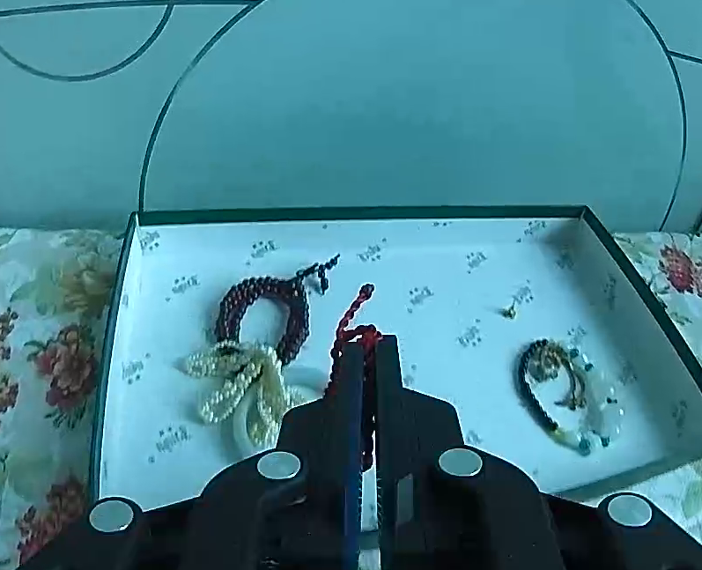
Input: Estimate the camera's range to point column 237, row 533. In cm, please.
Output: Looking through the camera, point column 237, row 533 is about 6.7 cm away.
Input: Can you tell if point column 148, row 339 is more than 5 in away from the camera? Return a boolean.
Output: true
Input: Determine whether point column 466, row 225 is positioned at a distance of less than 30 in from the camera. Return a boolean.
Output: true
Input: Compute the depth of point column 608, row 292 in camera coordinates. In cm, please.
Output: Point column 608, row 292 appears at a camera distance of 36.4 cm.
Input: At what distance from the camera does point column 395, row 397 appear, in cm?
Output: The camera sees point column 395, row 397 at a depth of 10.2 cm.
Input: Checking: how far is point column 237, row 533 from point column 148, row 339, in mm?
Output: Point column 148, row 339 lies at a distance from point column 237, row 533 of about 251 mm.
